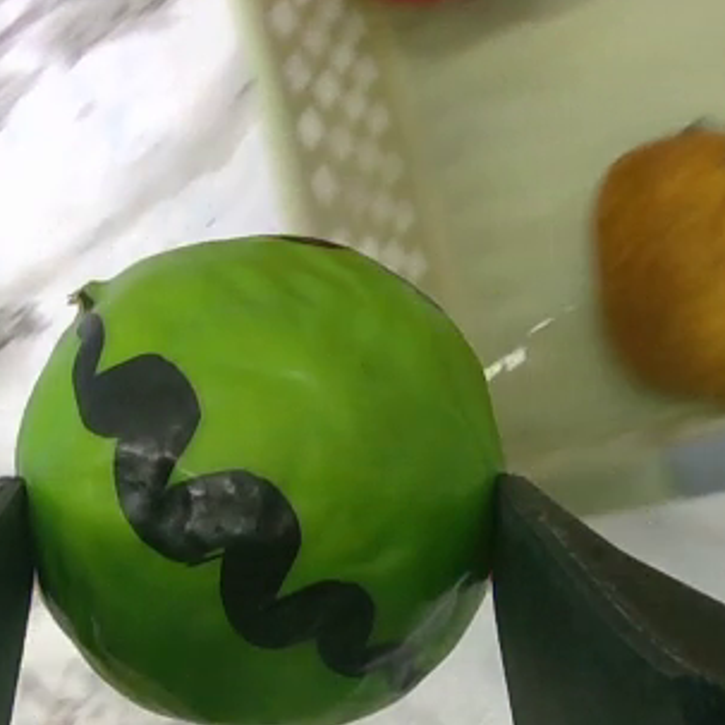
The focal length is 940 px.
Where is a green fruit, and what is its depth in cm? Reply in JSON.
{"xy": [257, 455], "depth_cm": 12.1}
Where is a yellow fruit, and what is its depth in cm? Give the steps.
Pixel: (709, 245)
Endpoints: (709, 130), (709, 398)
Size in pixels = 398 − 130 = 268 px
Real size ≈ 6.3 cm
Depth = focal length × real size / size in pixels = 940 × 6.3 / 268 = 22.1 cm
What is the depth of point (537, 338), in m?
0.272
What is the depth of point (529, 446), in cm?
27.1
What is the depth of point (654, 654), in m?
0.080
